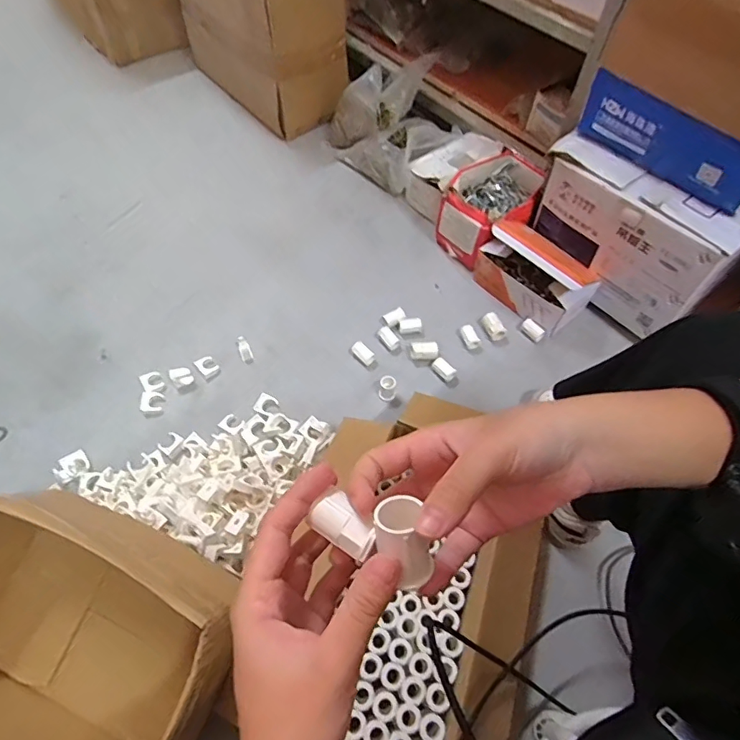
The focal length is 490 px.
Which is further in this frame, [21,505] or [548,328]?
[548,328]

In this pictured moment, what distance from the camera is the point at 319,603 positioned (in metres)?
0.259

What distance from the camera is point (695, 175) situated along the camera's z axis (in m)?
0.669

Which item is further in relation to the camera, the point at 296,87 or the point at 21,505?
the point at 296,87

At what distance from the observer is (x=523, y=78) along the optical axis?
96.1 centimetres

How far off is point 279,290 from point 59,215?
0.504 meters

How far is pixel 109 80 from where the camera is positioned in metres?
1.262

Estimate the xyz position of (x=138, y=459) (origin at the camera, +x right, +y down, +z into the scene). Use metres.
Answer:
(-0.343, 0.132, 0.732)

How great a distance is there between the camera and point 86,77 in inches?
50.27

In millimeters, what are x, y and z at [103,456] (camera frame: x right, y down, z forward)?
(-403, 131, 748)

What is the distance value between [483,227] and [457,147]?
9.74 inches

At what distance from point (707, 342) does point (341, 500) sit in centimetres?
31.9

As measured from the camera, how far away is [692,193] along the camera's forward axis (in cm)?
69.3

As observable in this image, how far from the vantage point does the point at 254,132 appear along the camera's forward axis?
45.07 inches

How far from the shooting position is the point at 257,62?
1.037 m

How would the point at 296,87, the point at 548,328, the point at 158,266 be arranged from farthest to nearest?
the point at 296,87
the point at 158,266
the point at 548,328

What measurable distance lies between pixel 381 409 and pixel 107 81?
3.763 feet

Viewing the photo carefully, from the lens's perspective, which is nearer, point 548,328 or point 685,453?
point 685,453

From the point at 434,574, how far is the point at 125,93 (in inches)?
55.36

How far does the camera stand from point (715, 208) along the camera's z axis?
66.7 centimetres

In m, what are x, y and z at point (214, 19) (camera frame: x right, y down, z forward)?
(-0.329, -0.738, 1.041)

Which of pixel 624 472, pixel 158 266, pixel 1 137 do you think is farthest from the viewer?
pixel 1 137

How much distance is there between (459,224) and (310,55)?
50.0cm
